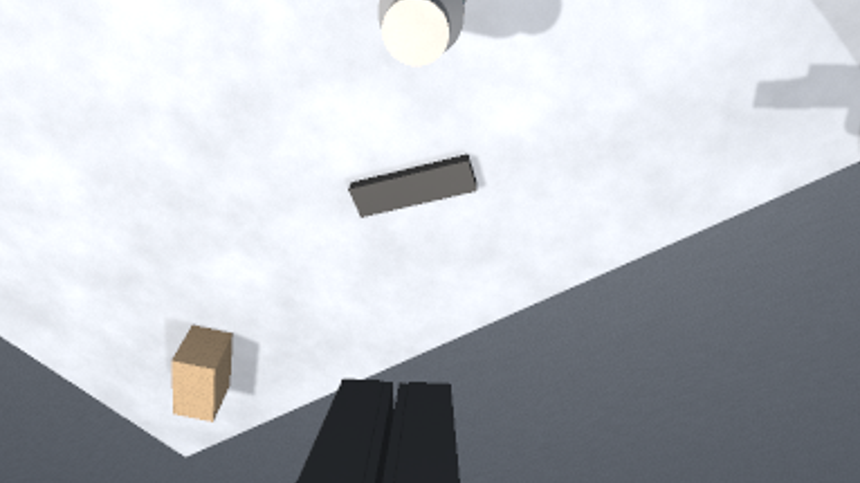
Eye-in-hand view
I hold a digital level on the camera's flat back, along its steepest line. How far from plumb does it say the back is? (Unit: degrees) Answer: 53
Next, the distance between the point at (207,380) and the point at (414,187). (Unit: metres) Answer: 0.255
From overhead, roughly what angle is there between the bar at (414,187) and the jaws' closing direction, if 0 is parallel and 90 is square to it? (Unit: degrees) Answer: 18
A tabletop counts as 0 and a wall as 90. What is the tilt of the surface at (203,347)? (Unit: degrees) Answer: 90
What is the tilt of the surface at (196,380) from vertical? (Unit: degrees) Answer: 90
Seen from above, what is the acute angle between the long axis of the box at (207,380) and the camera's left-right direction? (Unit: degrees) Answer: 76
